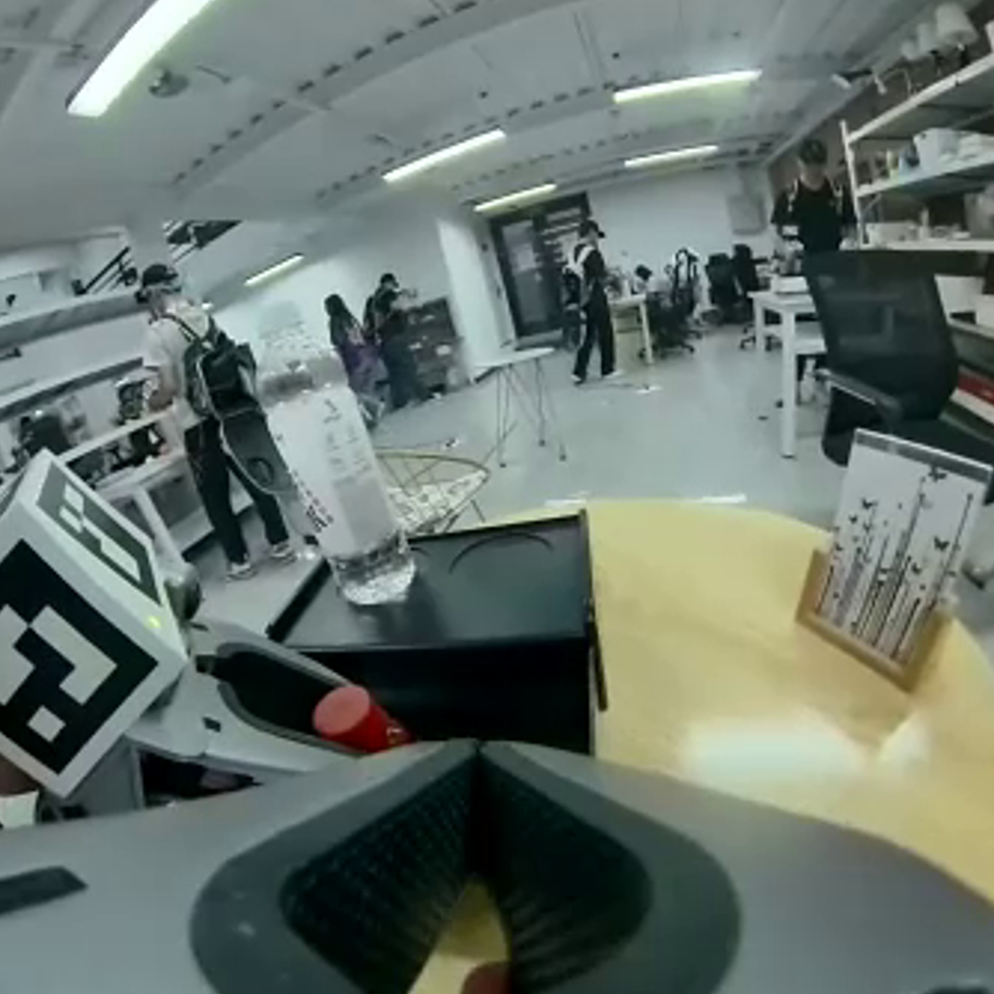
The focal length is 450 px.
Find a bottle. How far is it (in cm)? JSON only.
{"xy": [316, 421], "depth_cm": 27.9}
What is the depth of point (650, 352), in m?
4.75
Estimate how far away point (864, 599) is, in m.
0.26
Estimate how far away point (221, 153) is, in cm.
275.8
